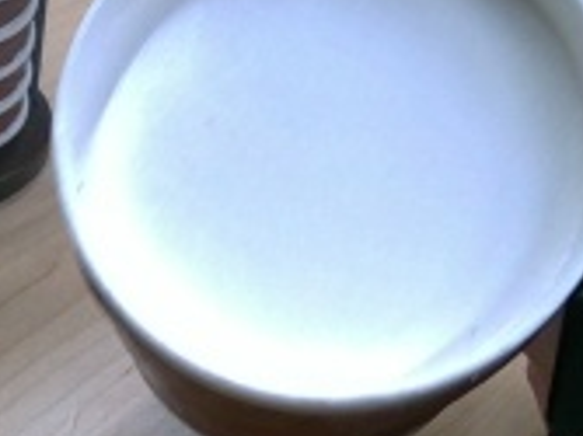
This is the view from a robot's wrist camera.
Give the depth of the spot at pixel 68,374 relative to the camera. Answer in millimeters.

222 millimeters

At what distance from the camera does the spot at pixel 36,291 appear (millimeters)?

244 millimeters

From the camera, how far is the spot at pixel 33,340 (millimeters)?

228 millimeters

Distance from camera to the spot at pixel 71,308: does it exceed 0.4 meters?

no

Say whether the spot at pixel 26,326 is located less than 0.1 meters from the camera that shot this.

no

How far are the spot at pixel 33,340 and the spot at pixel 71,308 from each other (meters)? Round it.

0.02 meters

